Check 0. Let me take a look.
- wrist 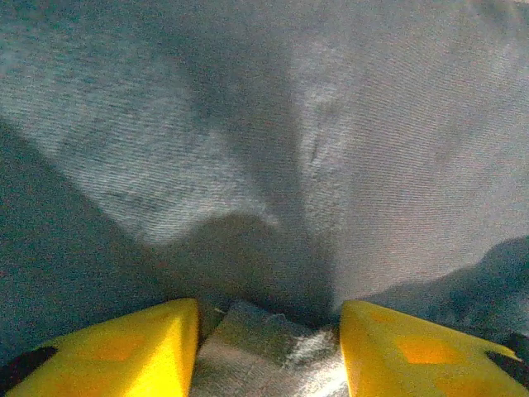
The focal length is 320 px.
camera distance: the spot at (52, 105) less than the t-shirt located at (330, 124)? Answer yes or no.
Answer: yes
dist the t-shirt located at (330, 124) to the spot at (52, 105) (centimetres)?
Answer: about 7 centimeters
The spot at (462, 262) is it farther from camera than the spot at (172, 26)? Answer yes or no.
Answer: yes
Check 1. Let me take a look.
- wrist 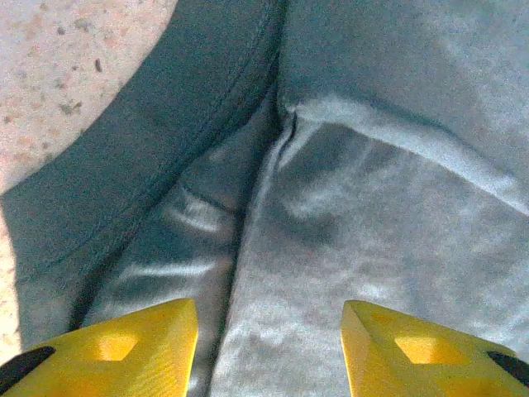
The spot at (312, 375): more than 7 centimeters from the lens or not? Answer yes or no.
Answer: yes
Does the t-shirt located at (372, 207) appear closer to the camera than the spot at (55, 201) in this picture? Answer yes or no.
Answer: no
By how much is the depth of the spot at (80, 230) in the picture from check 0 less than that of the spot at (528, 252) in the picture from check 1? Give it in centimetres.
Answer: 7 centimeters
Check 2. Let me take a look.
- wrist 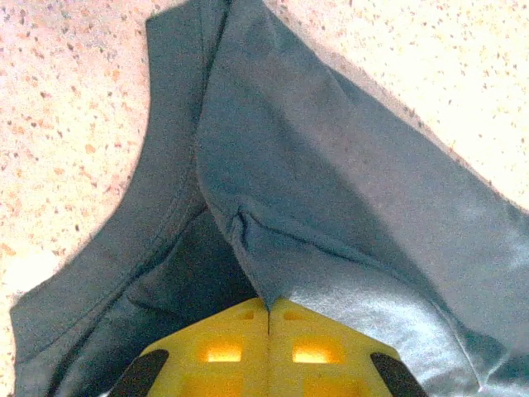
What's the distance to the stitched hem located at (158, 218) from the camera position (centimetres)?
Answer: about 16 centimeters
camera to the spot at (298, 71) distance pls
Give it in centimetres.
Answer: about 16 centimeters
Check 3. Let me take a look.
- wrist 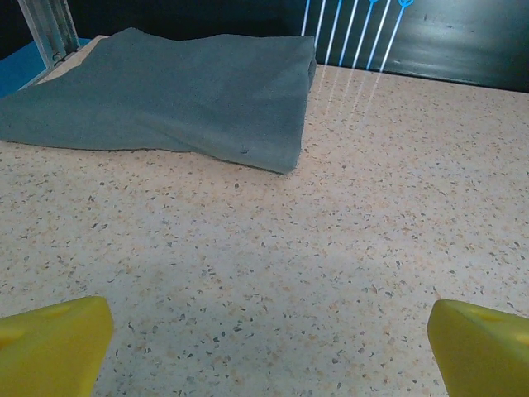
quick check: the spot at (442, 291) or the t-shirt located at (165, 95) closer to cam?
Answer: the spot at (442, 291)
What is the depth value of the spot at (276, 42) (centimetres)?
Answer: about 34 centimeters
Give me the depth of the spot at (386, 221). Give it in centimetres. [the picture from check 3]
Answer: about 24 centimeters
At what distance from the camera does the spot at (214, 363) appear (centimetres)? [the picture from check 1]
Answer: about 13 centimeters
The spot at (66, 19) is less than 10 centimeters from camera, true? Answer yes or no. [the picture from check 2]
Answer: no
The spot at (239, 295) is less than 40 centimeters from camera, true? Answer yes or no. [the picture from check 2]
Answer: yes
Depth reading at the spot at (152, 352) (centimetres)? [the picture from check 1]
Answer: about 6 centimeters
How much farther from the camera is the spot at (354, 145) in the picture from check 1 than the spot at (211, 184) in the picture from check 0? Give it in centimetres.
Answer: 2 centimeters
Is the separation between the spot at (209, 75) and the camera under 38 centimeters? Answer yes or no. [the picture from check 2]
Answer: yes
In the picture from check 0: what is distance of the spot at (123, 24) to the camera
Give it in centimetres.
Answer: about 7 centimeters
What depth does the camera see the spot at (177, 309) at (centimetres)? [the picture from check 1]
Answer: about 8 centimeters
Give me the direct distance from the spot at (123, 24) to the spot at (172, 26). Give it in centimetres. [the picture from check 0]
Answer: about 1 centimeter
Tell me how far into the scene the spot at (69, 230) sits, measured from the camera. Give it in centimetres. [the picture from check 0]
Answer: about 8 centimeters
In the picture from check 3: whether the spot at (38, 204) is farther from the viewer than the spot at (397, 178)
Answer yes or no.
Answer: no
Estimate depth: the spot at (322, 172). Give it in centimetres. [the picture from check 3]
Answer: about 27 centimeters
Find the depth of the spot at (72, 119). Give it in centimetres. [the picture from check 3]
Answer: about 24 centimeters
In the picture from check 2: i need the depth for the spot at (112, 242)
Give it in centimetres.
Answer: about 16 centimeters
